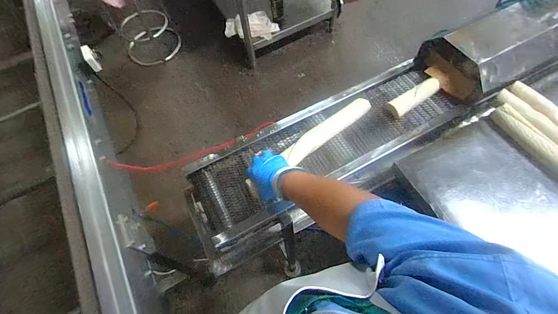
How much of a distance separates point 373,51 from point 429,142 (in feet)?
4.58

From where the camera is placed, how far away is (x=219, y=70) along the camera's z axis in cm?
203.8

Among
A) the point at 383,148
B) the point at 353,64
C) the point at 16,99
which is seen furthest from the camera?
the point at 353,64

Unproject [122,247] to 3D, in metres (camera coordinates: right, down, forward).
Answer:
(-0.343, 0.198, 0.652)

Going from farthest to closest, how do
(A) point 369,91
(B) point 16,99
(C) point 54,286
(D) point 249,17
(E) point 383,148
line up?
(D) point 249,17 > (B) point 16,99 > (C) point 54,286 > (A) point 369,91 > (E) point 383,148

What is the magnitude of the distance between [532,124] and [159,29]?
2.08 m

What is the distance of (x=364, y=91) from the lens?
0.84 m

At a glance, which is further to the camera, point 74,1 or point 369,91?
point 74,1

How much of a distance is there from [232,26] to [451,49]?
4.964 feet

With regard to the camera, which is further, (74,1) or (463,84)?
(74,1)

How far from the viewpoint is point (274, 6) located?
5.820ft

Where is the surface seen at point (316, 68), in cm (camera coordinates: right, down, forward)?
(24.2, -56.7, 192.1)

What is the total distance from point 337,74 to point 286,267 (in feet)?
4.12

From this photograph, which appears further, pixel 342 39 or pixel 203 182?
pixel 342 39

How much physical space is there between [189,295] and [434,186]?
44.20 inches

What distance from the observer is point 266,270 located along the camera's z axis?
1326 mm

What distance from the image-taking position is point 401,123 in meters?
0.76

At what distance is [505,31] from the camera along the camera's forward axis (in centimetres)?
80.4

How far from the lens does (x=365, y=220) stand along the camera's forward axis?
0.37 metres

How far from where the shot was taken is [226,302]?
1.32 meters

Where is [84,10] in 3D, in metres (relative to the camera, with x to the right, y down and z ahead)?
(-1.237, -0.932, 1.895)

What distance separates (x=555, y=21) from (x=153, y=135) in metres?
1.86

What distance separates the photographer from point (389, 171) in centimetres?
75.7
